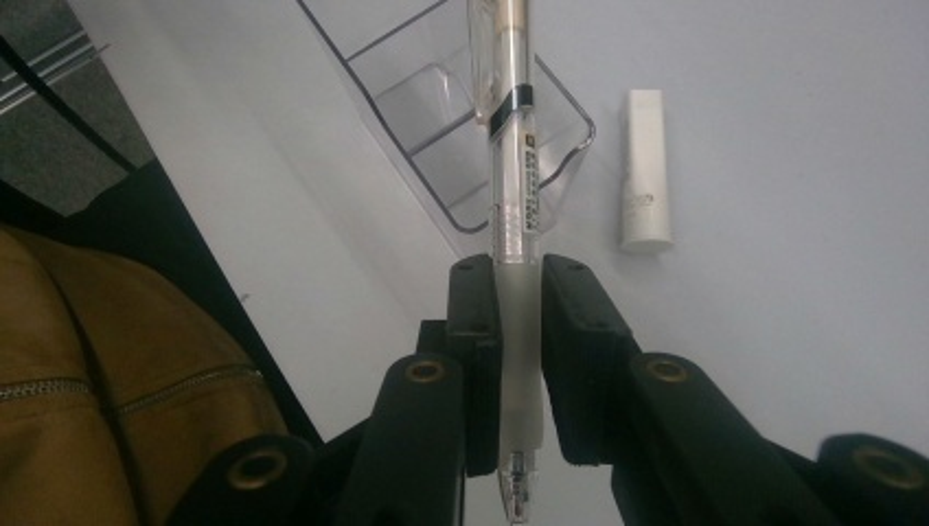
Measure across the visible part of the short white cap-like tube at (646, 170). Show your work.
Physical size ≈ 8.9 cm
Opposite edges: (646, 90), (646, 250)
Apparent size = 250 - 90 = 160 px
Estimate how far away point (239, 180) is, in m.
0.280
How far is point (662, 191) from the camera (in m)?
0.244
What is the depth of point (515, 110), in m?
0.101
